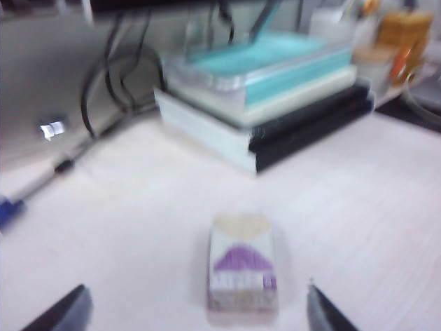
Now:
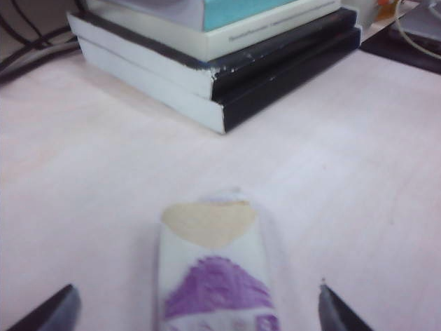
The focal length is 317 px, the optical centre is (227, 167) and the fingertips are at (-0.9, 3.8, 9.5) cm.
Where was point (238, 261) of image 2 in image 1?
[256, 247]
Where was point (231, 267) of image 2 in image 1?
[251, 249]
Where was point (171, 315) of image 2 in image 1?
[217, 270]
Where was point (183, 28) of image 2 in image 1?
[231, 106]
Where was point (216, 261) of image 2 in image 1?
[243, 245]
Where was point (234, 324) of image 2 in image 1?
[250, 277]
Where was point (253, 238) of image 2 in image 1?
[266, 236]
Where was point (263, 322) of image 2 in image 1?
[267, 278]
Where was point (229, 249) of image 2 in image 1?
[252, 240]
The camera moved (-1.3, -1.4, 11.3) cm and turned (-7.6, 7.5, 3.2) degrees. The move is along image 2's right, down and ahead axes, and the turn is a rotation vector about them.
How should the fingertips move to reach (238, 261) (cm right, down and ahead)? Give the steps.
In image 1: (256, 247)
Lens distortion: small
Corrected for the turn = (256, 247) rotated by (7.6, -7.5, -3.2) degrees = (217, 203)
Shift in y = 203 − 261 = -58 px
Pixels from centre = 203 − 167 = 36 px
Depth = (focal length × move down − pixels from centre × move ahead) / shift = (317 × (-1.4) − 36 × 11.3) / (-58) = (-443.8 − 406.8) / (-58) = -850.6 / (-58) = 14.7 cm
Right of the camera = (x − centre x) × depth / focal length = (238 − 227) × 14.7 / 317 = 0.5 cm
Down from the camera = (y − centre y) × depth / focal length = (261 − 167) × 14.7 / 317 = 4.4 cm
Offset = (right, down, depth) − fingertips = (0.5, 4.4, 14.7) − (-0.9, 3.8, 9.5) = (1.4, 0.6, 5.2) cm
Between the fingers? no
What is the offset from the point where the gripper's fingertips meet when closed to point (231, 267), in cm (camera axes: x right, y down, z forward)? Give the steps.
In image 1: (251, 249)
Lens distortion: small
Corrected for the turn = (251, 249) rotated by (7.6, -7.5, -3.2) degrees = (213, 205)
Shift in y = 205 − 267 = -62 px
Pixels from centre = 205 − 167 = 38 px
Depth = (focal length × move down − pixels from centre × move ahead) / shift = (317 × (-1.4) − 38 × 11.3) / (-62) = (-443.8 − 429.4) / (-62) = -873.2 / (-62) = 14.1 cm
Right of the camera = (x − centre x) × depth / focal length = (231 − 227) × 14.1 / 317 = 0.2 cm
Down from the camera = (y − centre y) × depth / focal length = (267 − 167) × 14.1 / 317 = 4.4 cm
Offset = (right, down, depth) − fingertips = (0.2, 4.4, 14.1) − (-0.9, 3.8, 9.5) = (1.1, 0.6, 4.6) cm
Between the fingers? no
